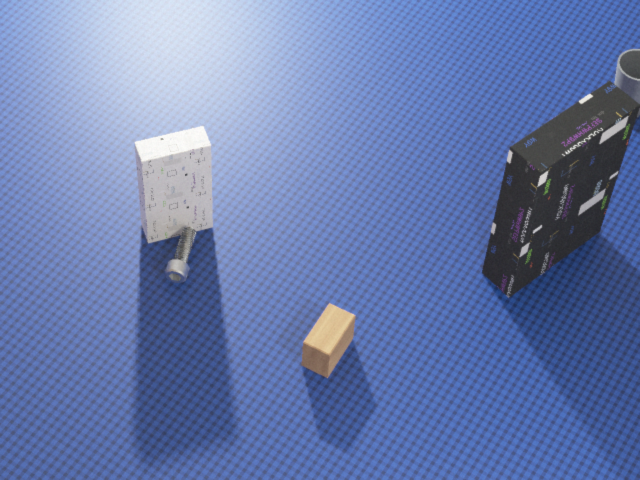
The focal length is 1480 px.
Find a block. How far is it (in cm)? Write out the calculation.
Location: (328, 340)
Edge pixels: (310, 368), (346, 311)
Apparent size = √((346 − 310)² + (368 − 311)²) = 67 px
Physical size ≈ 8.9 cm
Distance = focal length × physical size ÷ apparent size = 1480 × 8.9 ÷ 67 = 196.6 cm
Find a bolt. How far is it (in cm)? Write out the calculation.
Location: (181, 257)
Edge pixels: (174, 281), (189, 226)
Apparent size = √((189 − 174)² + (281 − 226)²) = 57 px
Physical size ≈ 8.4 cm
Distance = focal length × physical size ÷ apparent size = 1480 × 8.4 ÷ 57 = 218.1 cm
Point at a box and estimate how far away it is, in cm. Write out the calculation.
Location: (174, 183)
Edge pixels: (138, 187), (211, 181)
Apparent size = √((211 − 138)² + (187 − 181)²) = 73 px
Physical size ≈ 10.2 cm
Distance = focal length × physical size ÷ apparent size = 1480 × 10.2 ÷ 73 = 206.8 cm
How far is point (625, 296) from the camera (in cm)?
207.6
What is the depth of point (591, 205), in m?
2.046
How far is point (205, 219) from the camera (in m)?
2.097
